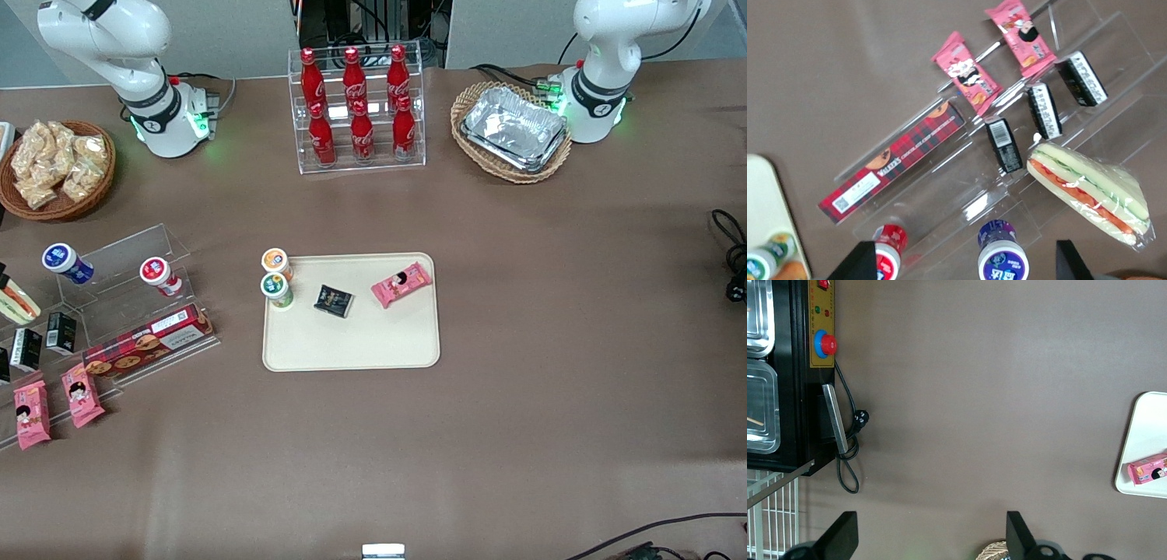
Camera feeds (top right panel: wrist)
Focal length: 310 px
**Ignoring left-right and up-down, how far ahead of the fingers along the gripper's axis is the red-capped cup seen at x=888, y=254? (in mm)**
215 millimetres

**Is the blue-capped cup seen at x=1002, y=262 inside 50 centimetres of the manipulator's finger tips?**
Yes

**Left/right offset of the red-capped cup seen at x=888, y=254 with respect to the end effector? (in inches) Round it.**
Left: 5 inches

